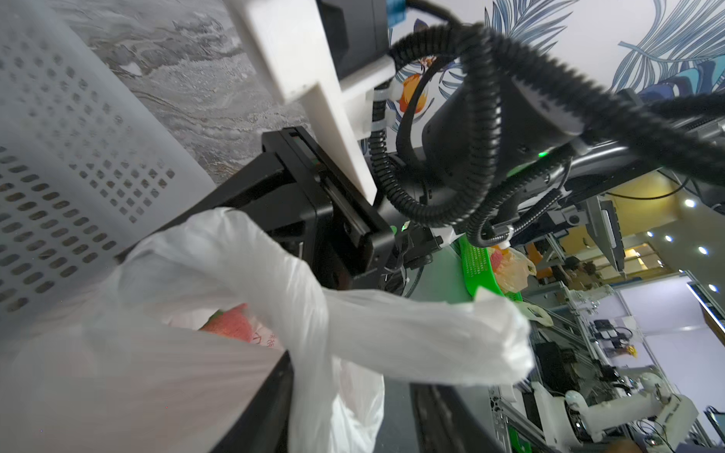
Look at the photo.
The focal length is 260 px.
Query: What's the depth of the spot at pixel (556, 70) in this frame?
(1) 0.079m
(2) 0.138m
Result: (1) 0.079m
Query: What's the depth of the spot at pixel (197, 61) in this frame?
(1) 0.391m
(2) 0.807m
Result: (1) 0.391m
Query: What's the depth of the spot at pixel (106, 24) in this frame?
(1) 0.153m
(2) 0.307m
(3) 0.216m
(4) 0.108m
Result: (2) 0.307m
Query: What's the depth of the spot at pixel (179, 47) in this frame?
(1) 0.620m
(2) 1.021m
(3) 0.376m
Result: (3) 0.376m
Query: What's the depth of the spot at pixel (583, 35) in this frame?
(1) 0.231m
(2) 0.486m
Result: (2) 0.486m
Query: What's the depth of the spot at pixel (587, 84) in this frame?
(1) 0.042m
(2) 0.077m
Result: (2) 0.077m
